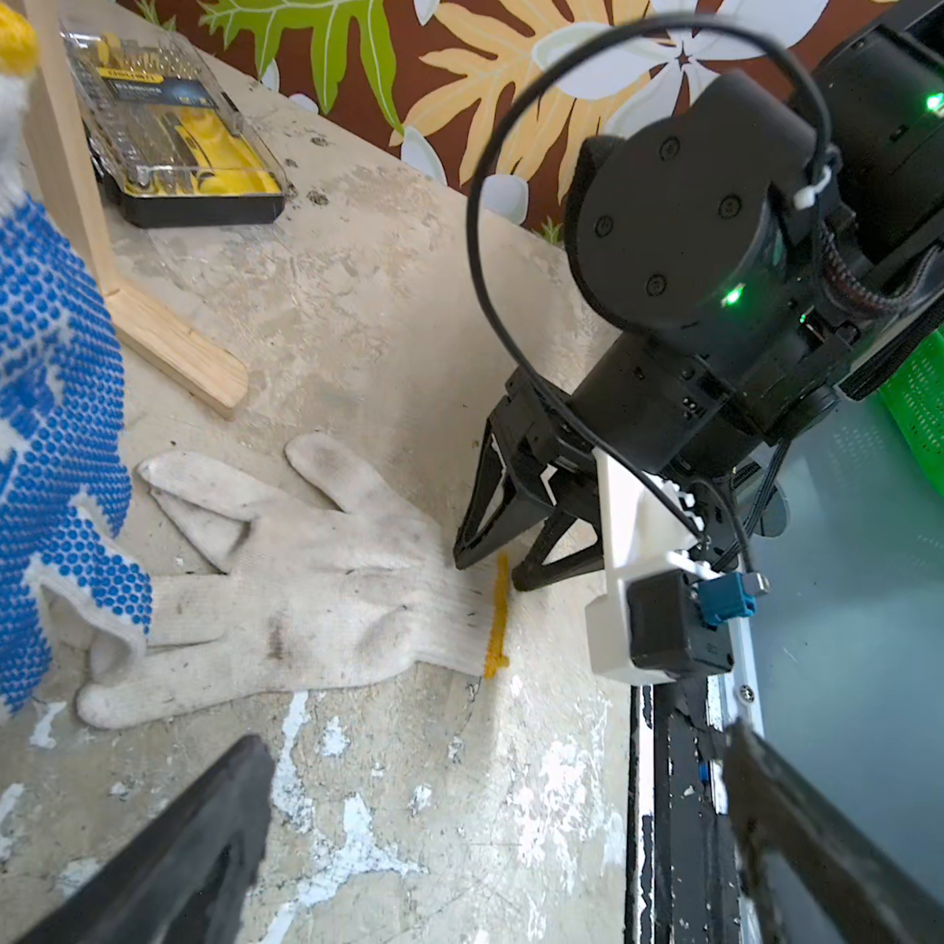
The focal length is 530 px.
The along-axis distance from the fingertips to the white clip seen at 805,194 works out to 116 millimetres.
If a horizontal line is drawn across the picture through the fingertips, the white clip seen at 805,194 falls above it.
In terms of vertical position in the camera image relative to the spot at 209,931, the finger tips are further up.
